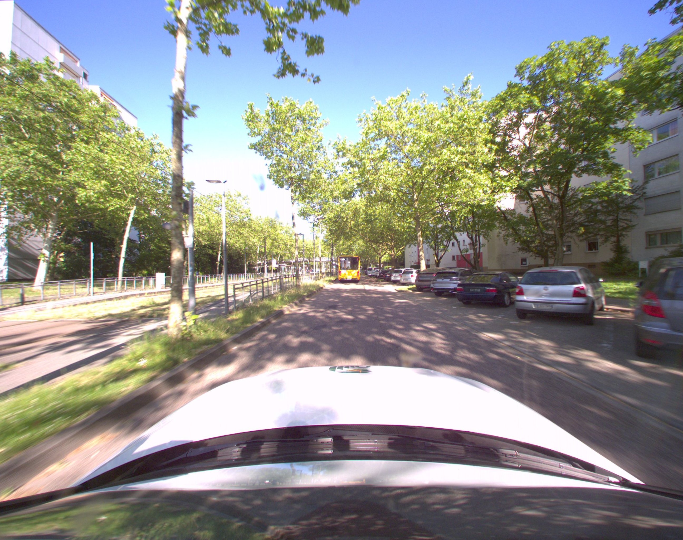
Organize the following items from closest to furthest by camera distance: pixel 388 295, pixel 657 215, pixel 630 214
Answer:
pixel 388 295 → pixel 657 215 → pixel 630 214

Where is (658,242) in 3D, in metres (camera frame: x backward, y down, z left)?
(-20.63, -2.05, -25.20)

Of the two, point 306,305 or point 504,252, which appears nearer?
point 306,305

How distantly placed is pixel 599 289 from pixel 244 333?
377 inches

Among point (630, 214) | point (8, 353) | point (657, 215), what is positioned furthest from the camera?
point (630, 214)

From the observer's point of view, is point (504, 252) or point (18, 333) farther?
point (504, 252)

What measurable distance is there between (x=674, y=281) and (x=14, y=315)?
1862 centimetres

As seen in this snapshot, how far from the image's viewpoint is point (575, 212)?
2475 centimetres

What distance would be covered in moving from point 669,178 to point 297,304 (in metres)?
29.8

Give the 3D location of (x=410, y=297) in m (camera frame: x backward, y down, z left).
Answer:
(-13.69, 1.52, -3.43)

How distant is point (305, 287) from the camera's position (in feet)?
52.8

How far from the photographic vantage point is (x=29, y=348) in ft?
16.9

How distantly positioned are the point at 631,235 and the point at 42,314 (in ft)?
127

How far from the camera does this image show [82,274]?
1455 inches

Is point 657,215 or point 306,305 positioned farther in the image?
point 657,215

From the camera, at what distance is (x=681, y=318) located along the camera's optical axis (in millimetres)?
3589

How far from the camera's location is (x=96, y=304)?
12.1m

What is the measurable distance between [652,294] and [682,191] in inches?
1036

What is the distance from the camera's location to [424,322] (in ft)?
23.8

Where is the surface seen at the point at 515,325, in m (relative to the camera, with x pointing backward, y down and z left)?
(-6.47, 1.42, -4.29)

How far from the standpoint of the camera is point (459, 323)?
712 cm

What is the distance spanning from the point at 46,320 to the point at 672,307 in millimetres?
15526

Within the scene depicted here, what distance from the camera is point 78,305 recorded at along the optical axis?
37.6ft
